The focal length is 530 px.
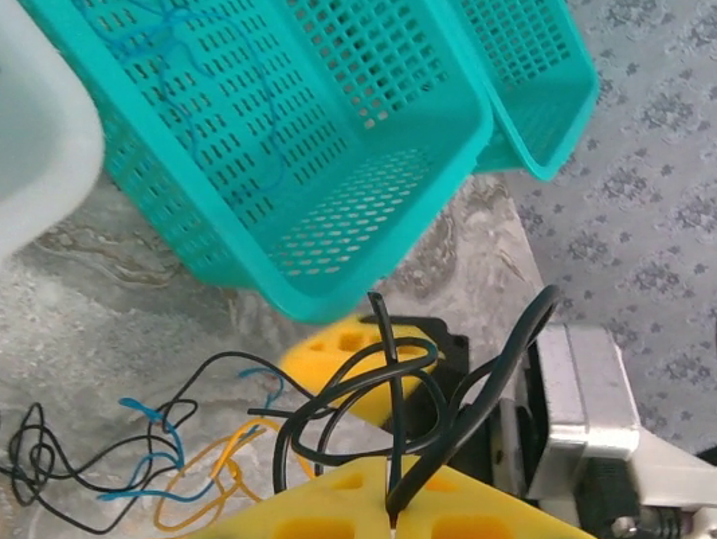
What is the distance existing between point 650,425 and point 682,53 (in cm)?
43.7

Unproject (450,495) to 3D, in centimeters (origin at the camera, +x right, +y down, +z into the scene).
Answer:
(1.3, 3.3, 7.4)

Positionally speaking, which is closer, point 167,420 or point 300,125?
point 167,420

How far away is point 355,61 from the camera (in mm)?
408

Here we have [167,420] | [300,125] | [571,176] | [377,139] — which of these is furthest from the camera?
[571,176]

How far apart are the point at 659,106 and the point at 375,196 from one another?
398 mm

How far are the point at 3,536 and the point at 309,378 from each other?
0.148m

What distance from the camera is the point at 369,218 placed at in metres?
0.315

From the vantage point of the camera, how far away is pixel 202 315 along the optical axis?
1.029ft

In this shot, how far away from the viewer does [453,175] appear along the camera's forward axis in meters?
0.337

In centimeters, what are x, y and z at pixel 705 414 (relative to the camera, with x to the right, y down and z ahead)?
(41.4, 17.3, 59.7)

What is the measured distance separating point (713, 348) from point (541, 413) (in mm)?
563

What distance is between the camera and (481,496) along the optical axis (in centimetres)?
7.3

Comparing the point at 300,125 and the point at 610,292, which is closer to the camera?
the point at 300,125

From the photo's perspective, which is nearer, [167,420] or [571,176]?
[167,420]

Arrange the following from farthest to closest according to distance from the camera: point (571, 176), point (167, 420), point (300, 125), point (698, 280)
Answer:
point (571, 176) → point (698, 280) → point (300, 125) → point (167, 420)

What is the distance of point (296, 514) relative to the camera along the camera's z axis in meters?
0.070

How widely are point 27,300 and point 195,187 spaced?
0.115 m

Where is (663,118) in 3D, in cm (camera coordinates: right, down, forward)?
(32.8, -16.2, 55.3)

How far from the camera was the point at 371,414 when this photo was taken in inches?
9.42

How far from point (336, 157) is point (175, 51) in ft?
0.440

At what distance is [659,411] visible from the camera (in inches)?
24.85

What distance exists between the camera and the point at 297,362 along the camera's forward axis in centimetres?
21.9
